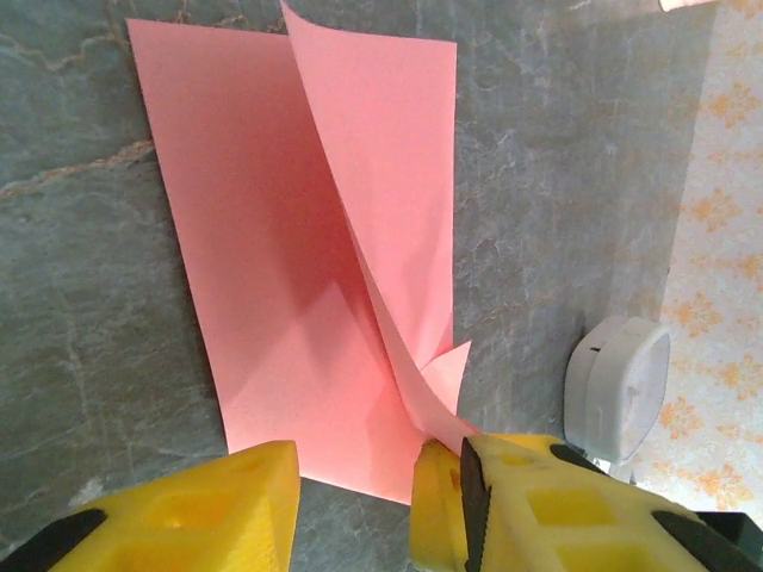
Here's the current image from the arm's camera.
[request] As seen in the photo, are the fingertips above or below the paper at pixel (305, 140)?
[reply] In the photo, the fingertips are below the paper at pixel (305, 140).
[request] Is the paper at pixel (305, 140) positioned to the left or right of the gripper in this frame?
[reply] The side of the gripper that the paper at pixel (305, 140) is on is the left.
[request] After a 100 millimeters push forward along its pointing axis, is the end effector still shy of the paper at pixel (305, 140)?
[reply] No.
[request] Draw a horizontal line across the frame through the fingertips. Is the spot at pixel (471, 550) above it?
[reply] No.
